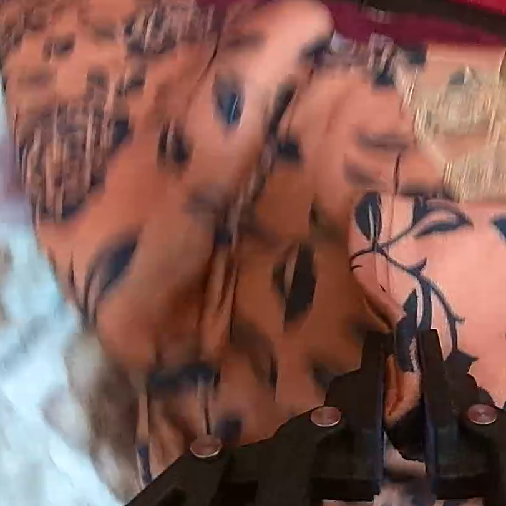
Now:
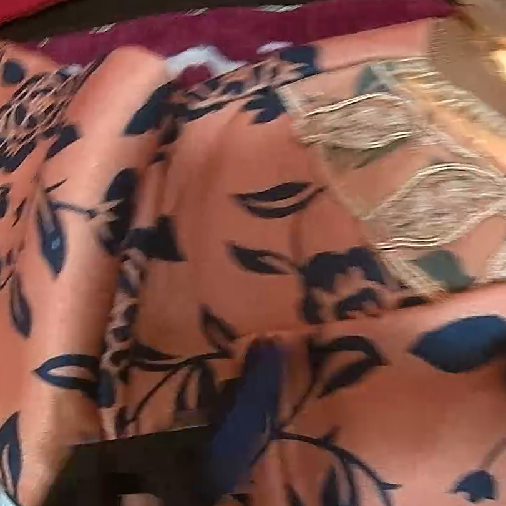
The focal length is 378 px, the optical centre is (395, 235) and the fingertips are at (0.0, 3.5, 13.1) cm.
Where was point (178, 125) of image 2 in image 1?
[315, 69]
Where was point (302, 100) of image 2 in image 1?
[410, 78]
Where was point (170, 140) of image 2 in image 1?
[310, 77]
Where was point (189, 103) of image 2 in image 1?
[325, 57]
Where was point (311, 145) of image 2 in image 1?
[414, 109]
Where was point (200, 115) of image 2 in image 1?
[332, 67]
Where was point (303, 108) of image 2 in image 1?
[410, 84]
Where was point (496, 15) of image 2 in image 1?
out of view
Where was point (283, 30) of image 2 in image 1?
[384, 27]
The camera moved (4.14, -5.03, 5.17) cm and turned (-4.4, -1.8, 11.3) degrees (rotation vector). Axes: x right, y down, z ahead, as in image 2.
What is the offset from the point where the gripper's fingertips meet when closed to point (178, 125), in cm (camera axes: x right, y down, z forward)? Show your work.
Same point in image 1: (315, 69)
Lens distortion: too large to triangulate
Depth ≈ 14.0 cm
Right of the camera ≈ -9.4 cm
Down from the camera ≈ -4.8 cm
Offset = (right, down, depth) − fingertips = (-9.4, -4.8, 14.0) − (0.0, 3.5, 13.1) = (-9.4, -8.3, 0.9) cm
Between the fingers? no
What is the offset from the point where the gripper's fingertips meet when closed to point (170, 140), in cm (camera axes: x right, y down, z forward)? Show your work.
Same point in image 1: (310, 77)
Lens distortion: too large to triangulate
Depth ≈ 13.7 cm
Right of the camera ≈ -9.6 cm
Down from the camera ≈ -4.1 cm
Offset = (right, down, depth) − fingertips = (-9.6, -4.1, 13.7) − (0.0, 3.5, 13.1) = (-9.6, -7.6, 0.6) cm
Between the fingers? no
